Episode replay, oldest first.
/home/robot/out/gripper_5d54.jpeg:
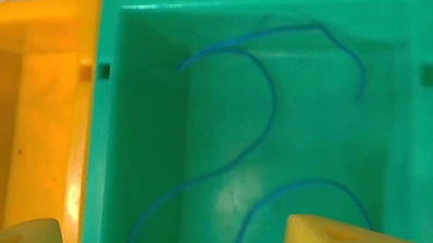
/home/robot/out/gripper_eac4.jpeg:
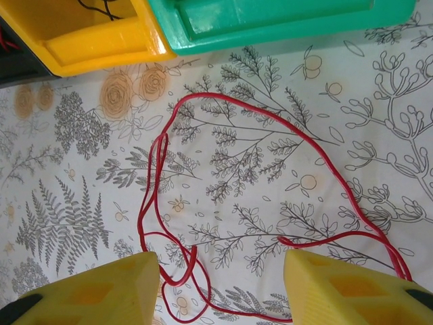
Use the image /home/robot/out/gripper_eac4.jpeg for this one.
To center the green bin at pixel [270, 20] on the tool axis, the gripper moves 2.5 cm right and 8.0 cm up.
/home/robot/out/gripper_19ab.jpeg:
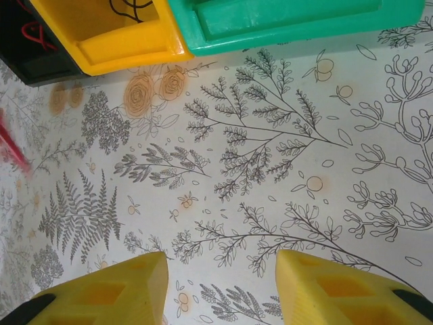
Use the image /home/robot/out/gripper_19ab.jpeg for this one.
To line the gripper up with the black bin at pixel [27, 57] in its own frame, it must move 5.4 cm up.
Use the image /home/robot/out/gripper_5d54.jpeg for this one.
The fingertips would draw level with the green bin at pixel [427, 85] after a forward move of 4.0 cm.
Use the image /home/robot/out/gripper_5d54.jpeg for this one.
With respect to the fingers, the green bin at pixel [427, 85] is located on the right.
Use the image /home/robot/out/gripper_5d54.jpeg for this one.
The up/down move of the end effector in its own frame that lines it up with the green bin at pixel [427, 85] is 1.7 cm up.
